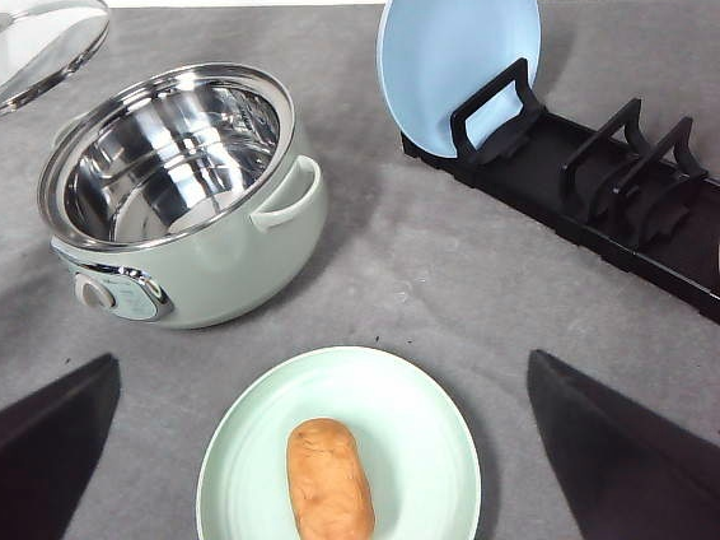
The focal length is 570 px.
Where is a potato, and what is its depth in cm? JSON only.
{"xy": [331, 501], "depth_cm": 36.5}
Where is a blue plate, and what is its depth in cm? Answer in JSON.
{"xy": [461, 14], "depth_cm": 55.7}
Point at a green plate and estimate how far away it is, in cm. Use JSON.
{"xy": [416, 445], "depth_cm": 42.2}
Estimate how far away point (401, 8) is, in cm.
51.1
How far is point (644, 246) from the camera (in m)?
0.476
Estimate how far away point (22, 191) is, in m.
0.750
